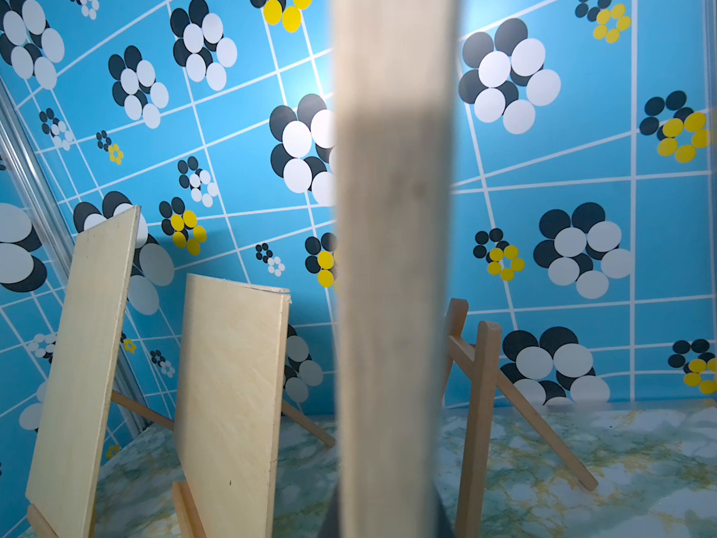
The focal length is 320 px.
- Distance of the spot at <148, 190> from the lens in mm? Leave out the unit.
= 672
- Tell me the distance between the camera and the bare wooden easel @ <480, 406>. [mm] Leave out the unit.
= 270
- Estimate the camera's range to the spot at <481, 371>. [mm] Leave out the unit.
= 272
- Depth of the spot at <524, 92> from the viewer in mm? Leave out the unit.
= 425
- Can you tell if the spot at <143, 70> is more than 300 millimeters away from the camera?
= Yes
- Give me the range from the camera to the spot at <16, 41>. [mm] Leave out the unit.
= 666
